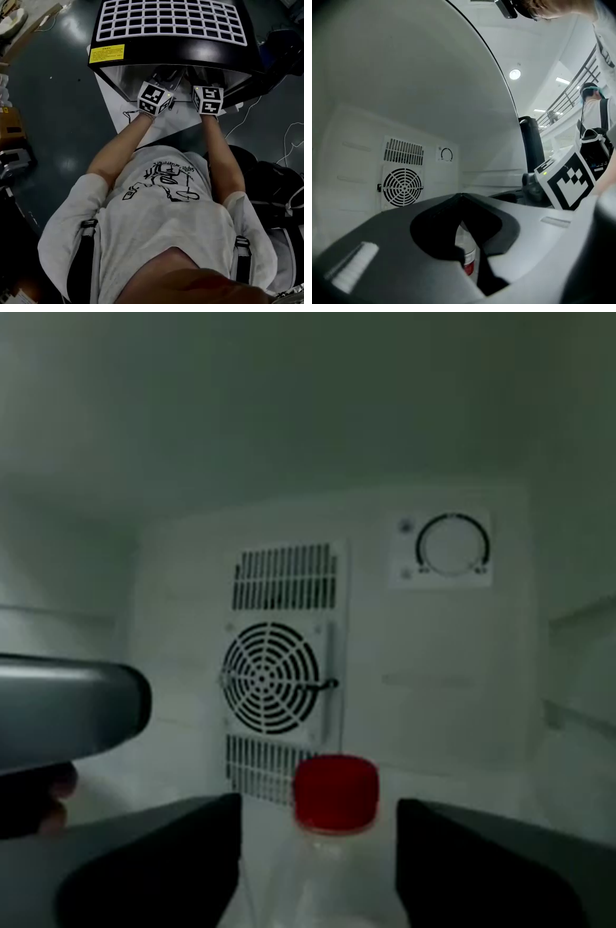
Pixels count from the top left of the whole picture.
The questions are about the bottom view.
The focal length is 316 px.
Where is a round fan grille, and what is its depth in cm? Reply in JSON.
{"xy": [277, 671], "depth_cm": 22.4}
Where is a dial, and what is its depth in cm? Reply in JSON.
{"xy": [452, 545], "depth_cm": 18.6}
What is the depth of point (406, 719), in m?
0.192
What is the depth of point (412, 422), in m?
0.140
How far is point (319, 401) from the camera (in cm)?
13.3
